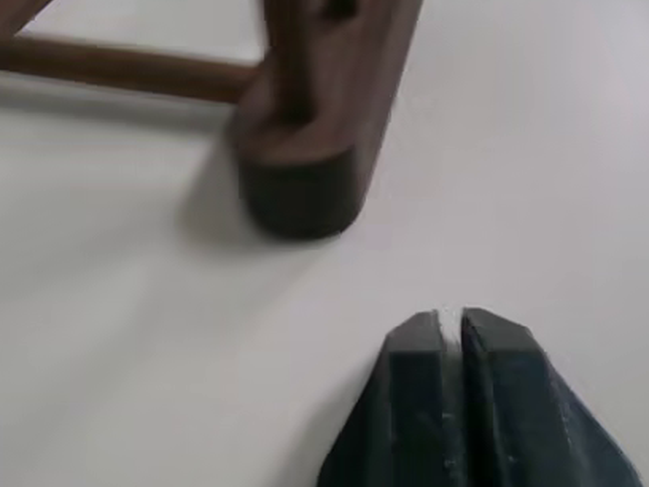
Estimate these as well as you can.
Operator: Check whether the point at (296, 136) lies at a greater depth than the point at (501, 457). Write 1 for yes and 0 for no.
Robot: 1
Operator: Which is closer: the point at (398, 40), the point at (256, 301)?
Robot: The point at (256, 301) is nearer the lens.
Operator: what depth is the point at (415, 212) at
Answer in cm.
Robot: Around 12.9 centimetres.
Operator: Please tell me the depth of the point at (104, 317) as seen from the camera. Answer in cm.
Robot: The camera is 11.4 centimetres from the point at (104, 317).
